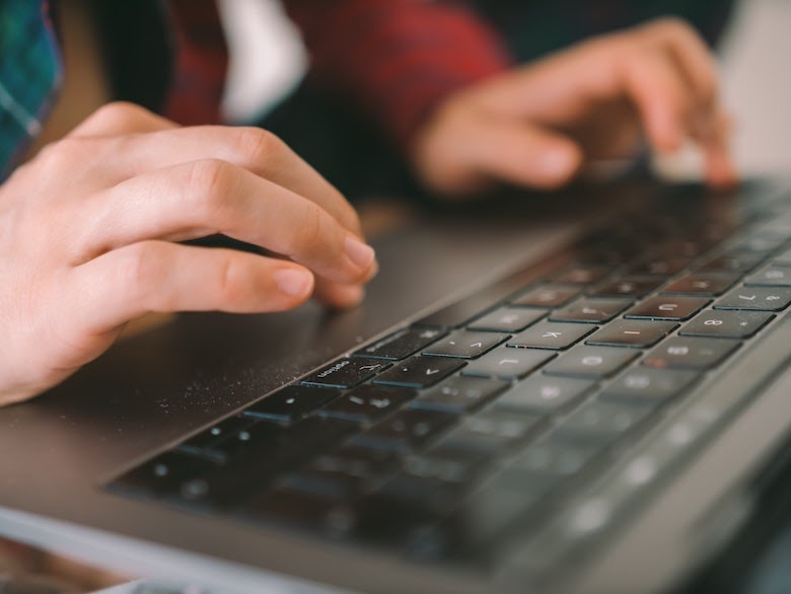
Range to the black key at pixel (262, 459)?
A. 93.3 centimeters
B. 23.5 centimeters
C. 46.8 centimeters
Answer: B
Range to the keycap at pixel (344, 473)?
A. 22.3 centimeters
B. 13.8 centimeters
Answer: A
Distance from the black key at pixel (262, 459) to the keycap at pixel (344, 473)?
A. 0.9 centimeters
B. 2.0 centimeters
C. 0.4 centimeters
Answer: B
